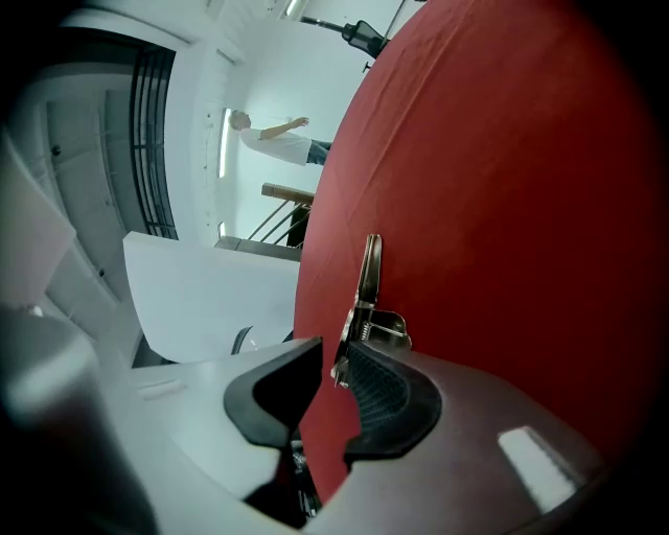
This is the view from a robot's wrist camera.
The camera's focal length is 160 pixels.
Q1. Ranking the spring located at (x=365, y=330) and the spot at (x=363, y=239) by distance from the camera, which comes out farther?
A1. spot at (x=363, y=239)

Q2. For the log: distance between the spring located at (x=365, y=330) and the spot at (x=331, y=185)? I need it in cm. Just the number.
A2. 36.4

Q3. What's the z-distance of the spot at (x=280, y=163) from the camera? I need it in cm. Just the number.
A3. 268.5

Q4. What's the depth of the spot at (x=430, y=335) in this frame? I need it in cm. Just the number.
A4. 8.2

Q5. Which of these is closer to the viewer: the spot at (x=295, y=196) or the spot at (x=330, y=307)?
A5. spot at (x=330, y=307)

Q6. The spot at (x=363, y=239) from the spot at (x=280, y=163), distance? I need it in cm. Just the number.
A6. 336.5

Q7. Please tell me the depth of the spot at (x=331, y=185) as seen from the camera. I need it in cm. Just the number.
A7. 37.5

